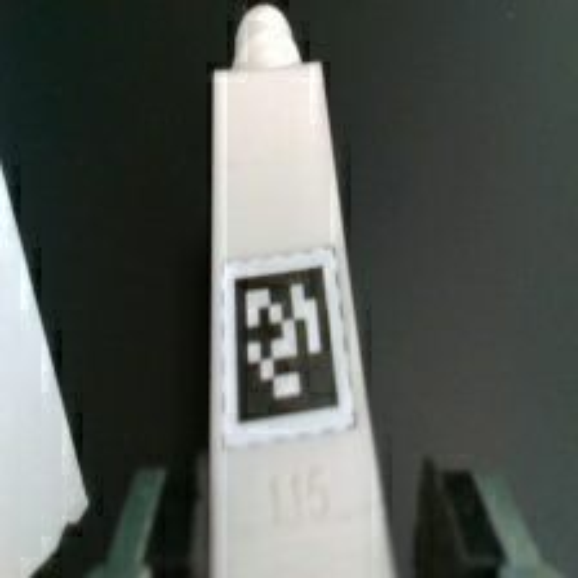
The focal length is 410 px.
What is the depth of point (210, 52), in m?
0.168
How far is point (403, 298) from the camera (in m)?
0.127
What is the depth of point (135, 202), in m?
0.139
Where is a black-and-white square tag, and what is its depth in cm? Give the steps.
Location: (285, 359)
Opposite edges: (225, 352), (344, 341)
Span in the image = √((344 − 225)² + (352 − 341)²) = 120 px
Physical span ≈ 2.4 cm
Depth = focal length × physical span ÷ span in the image = 410 × 2.4 ÷ 120 = 8.2 cm
